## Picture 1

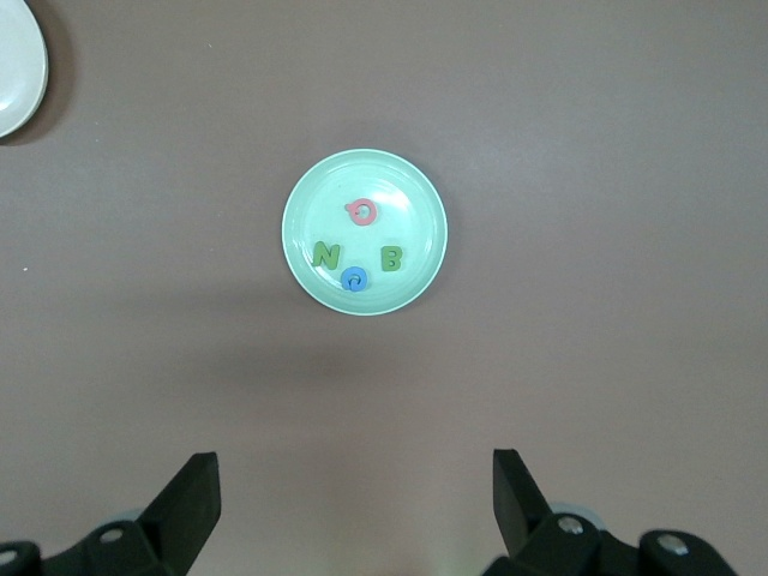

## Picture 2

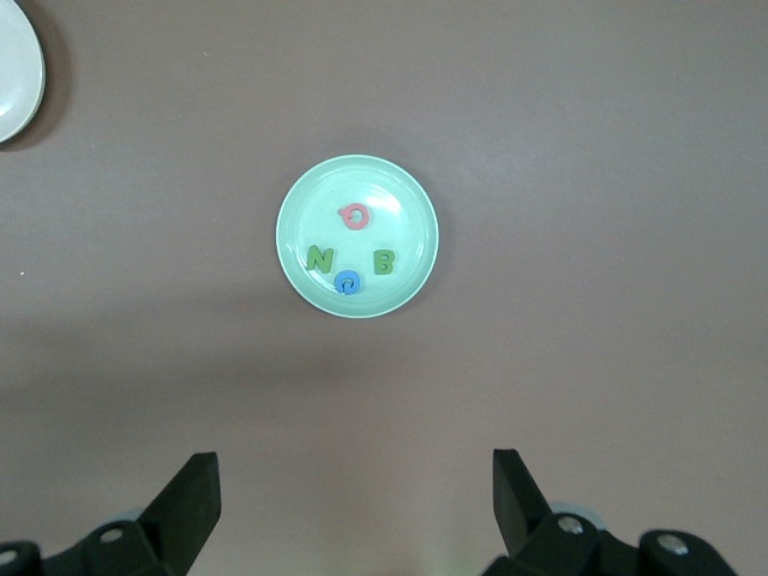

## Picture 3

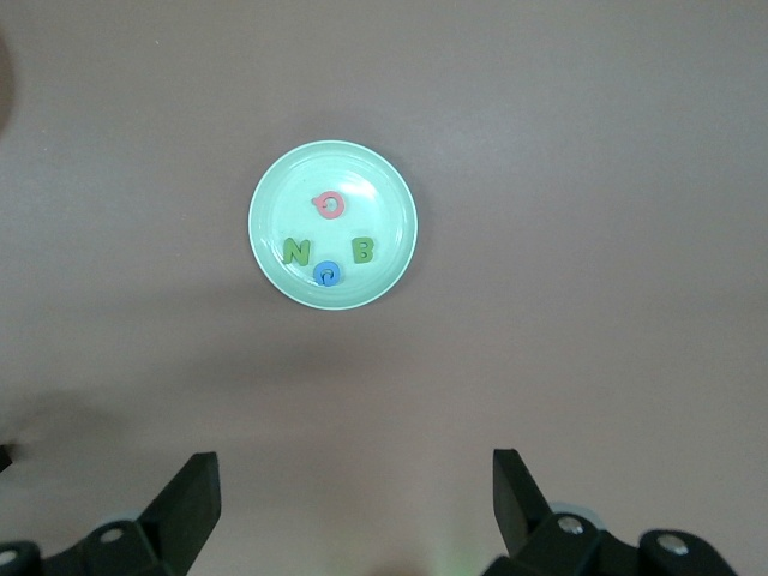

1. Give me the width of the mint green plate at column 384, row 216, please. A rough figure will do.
around 20 centimeters
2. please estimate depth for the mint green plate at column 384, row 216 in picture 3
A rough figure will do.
around 56 centimeters
